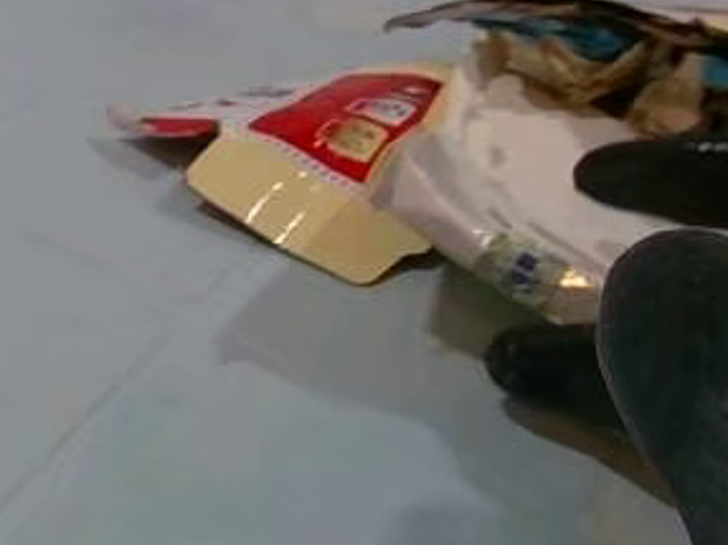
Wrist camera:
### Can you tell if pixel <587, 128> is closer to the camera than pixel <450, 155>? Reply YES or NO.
NO

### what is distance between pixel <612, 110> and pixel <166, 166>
Approximately 0.163 m.

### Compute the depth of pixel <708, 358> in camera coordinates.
0.091 m.

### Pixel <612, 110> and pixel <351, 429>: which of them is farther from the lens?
That would be pixel <612, 110>.

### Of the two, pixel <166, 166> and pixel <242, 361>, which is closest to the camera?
Pixel <242, 361> sits closer.

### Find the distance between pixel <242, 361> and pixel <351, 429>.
Estimated: 0.035 m.

